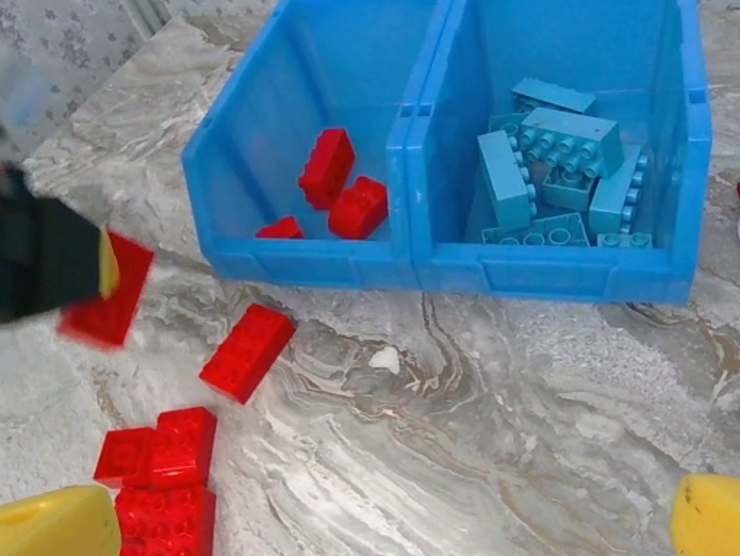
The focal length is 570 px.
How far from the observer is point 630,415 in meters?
0.302

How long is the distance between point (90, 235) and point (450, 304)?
0.218m

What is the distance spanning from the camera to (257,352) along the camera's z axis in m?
0.374

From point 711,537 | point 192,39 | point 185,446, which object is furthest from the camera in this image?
point 192,39

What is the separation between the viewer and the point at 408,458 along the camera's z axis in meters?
0.322

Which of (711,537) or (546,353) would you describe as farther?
(546,353)

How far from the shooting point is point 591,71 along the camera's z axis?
449 mm

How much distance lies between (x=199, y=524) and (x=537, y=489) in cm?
18.7

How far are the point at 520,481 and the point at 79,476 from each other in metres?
0.285

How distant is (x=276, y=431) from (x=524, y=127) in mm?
260

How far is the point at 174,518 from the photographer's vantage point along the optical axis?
318 millimetres

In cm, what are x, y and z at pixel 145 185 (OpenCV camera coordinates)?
(-22.0, -9.1, 56.4)

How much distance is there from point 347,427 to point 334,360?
50mm

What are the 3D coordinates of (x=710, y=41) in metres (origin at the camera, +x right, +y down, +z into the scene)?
(0.288, -0.200, 0.471)

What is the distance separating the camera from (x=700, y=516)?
0.274 feet

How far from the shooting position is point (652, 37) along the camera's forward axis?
411mm

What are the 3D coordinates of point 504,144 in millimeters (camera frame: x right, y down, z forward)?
(88, -87, 371)

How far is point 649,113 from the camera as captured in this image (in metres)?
0.431

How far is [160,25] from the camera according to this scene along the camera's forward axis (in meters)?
0.831

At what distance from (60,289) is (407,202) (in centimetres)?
18.2

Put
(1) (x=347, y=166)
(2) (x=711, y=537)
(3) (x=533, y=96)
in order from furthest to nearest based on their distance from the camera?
(1) (x=347, y=166), (3) (x=533, y=96), (2) (x=711, y=537)

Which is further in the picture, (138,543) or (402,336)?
(402,336)

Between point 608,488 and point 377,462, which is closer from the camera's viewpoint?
point 608,488
